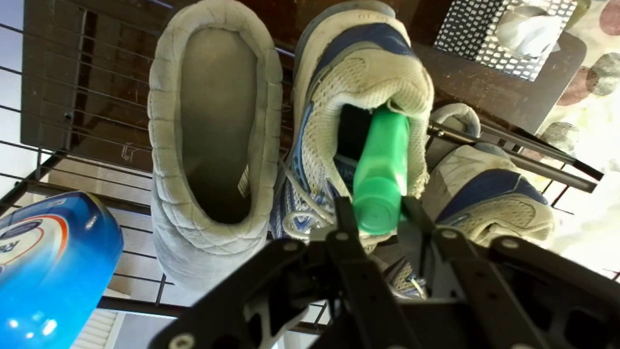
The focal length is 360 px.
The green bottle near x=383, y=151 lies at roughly eighteen centimetres from the camera.
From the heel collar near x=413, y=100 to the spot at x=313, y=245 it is eleven centimetres.
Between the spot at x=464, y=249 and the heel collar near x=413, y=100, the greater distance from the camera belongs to the heel collar near x=413, y=100.
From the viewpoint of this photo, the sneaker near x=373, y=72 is nineteen centimetres away.
